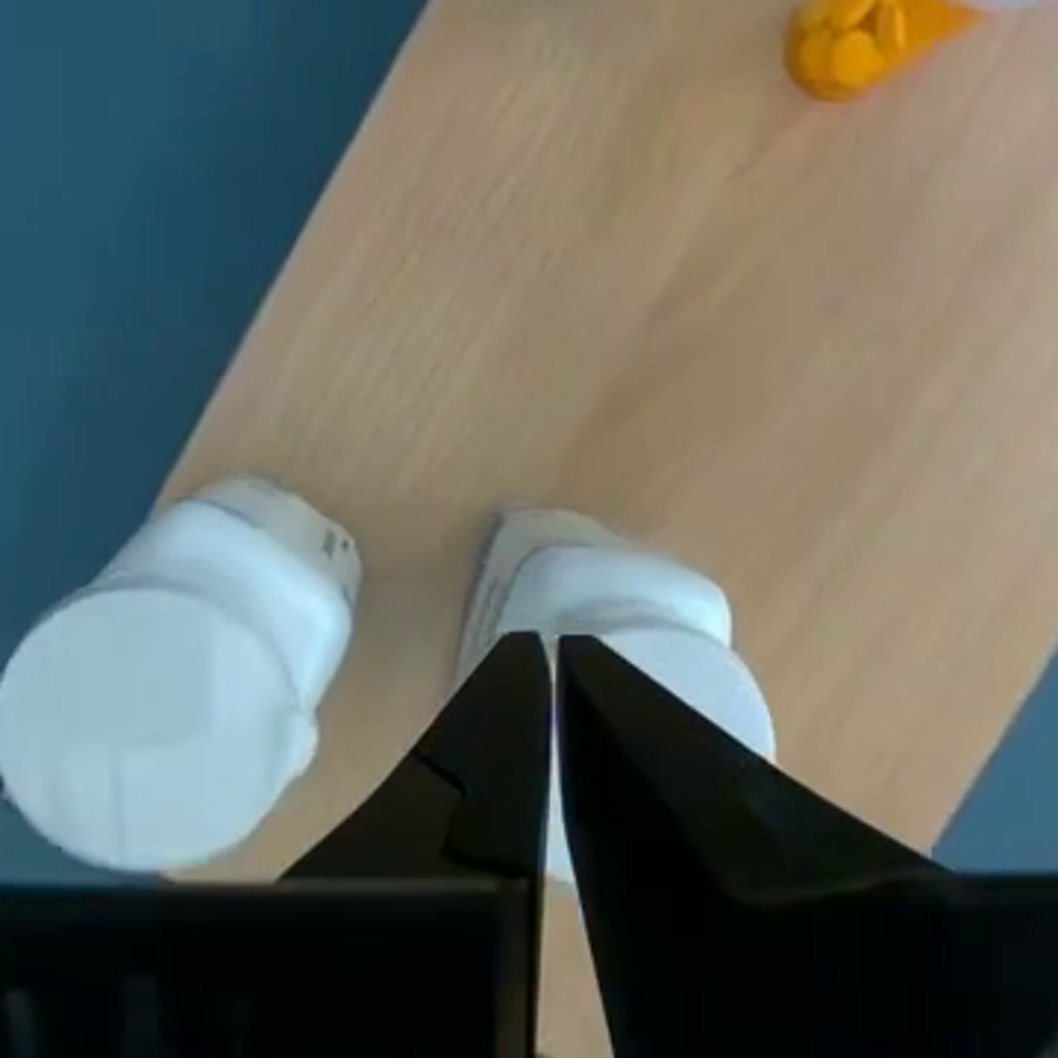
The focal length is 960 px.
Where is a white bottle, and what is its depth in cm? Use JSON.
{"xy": [168, 674], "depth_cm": 11.9}
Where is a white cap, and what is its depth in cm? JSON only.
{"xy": [154, 730], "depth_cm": 11.7}
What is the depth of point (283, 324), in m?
0.20
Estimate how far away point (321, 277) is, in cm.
19.6
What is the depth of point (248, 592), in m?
0.14
